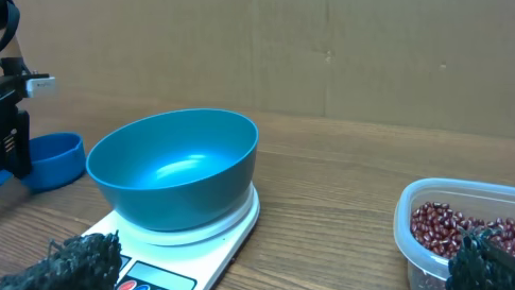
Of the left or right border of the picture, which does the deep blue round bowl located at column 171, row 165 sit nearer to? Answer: left
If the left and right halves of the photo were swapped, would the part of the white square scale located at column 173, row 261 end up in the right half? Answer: yes
